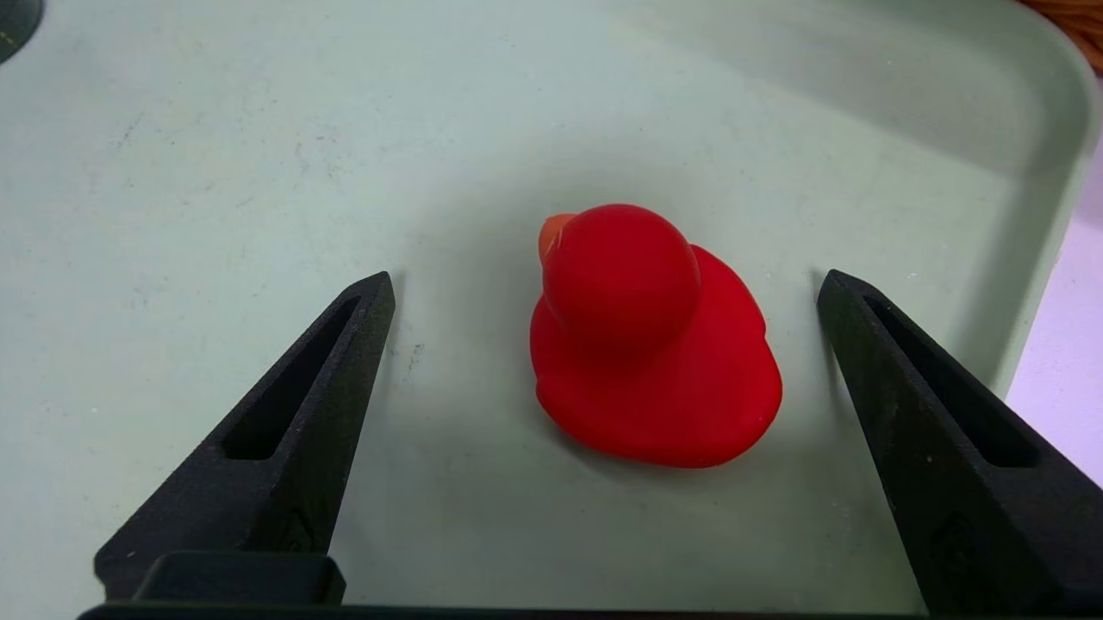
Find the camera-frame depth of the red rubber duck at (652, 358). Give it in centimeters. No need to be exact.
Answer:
10 centimeters.
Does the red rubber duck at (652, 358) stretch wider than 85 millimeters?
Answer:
nope
